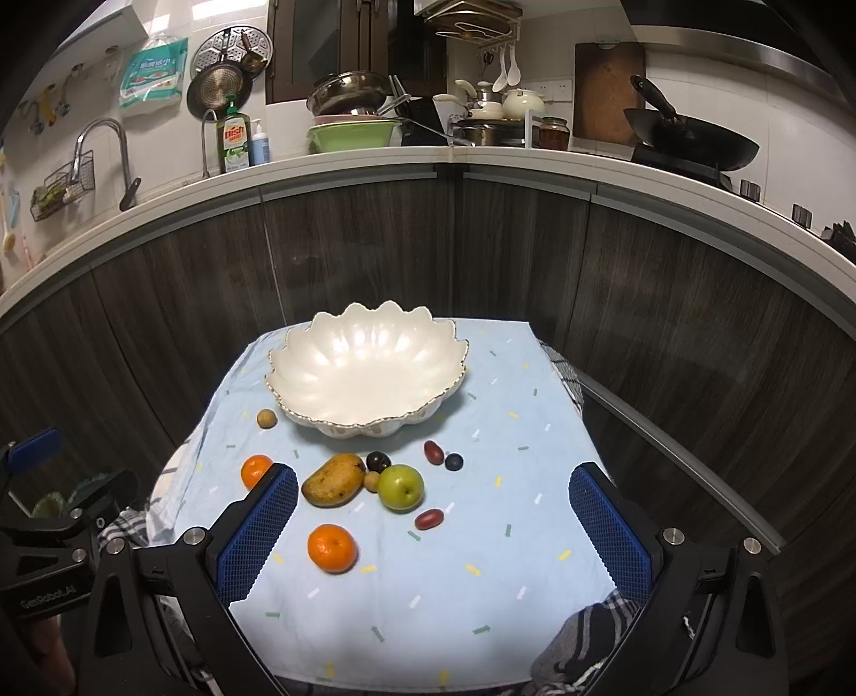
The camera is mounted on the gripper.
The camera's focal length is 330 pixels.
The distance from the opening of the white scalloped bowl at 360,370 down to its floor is 0.060 meters.
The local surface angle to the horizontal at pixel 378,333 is 45°.
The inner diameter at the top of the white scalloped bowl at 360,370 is 0.267 meters.
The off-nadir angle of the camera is 57°.
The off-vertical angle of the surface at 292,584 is 90°.
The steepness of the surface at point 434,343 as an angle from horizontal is 52°.
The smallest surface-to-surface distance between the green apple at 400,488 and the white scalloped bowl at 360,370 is 0.043 meters.
